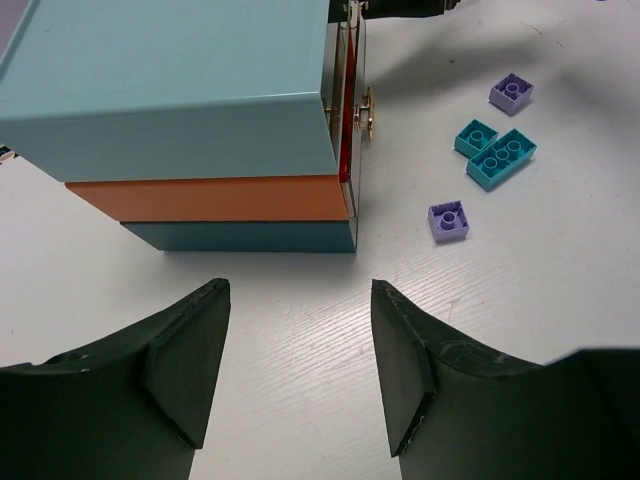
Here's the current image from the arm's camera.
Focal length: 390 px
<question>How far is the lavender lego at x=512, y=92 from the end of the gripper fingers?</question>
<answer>410mm</answer>
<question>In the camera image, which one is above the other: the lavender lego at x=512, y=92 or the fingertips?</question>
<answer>The lavender lego at x=512, y=92</answer>
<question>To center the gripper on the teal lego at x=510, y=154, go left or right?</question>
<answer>Right</answer>
